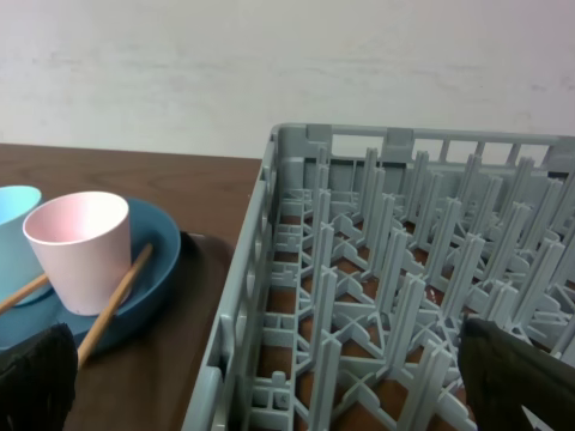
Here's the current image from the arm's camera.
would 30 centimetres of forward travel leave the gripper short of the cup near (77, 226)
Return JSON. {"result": false}
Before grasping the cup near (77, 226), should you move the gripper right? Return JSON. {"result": false}
